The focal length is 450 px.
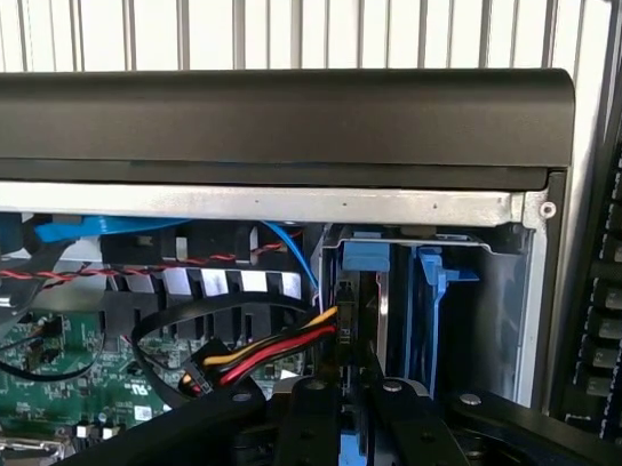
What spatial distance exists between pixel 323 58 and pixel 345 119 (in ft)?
0.617

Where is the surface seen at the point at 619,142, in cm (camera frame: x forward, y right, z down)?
(27.2, 18.8, -5.5)

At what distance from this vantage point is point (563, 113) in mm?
131

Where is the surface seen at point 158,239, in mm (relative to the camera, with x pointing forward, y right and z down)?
(227, -77, 3)

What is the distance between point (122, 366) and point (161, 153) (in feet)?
0.806

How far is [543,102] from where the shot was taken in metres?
0.132

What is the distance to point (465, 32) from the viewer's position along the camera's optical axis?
0.293 m

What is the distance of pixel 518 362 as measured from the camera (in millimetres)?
152

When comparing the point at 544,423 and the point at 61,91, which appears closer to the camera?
the point at 544,423

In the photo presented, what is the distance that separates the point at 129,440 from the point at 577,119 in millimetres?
317

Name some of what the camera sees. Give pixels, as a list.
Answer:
- disk [358, 334]

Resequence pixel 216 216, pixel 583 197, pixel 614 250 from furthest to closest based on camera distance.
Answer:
1. pixel 583 197
2. pixel 614 250
3. pixel 216 216

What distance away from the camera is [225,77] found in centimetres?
14.5

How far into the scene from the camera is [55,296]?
1.128ft

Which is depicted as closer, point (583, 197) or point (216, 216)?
point (216, 216)

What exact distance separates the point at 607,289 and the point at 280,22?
273 mm

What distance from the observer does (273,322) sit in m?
0.236

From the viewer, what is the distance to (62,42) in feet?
1.054
